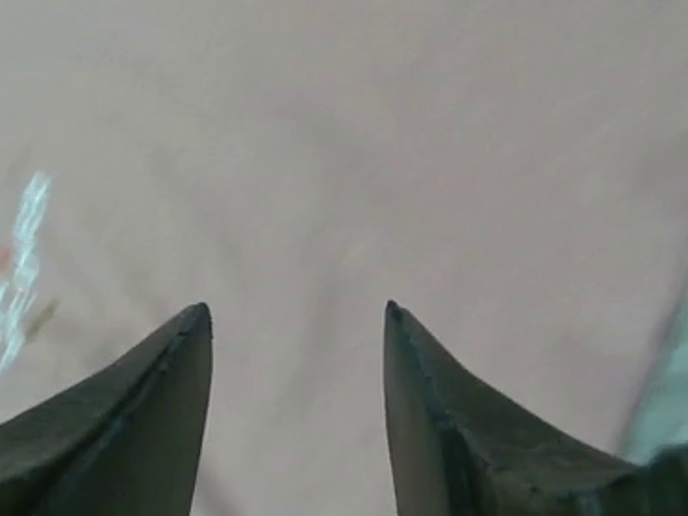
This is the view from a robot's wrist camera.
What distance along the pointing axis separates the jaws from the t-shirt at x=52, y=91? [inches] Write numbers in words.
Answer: Eight inches.
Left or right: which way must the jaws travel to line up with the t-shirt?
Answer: Left.
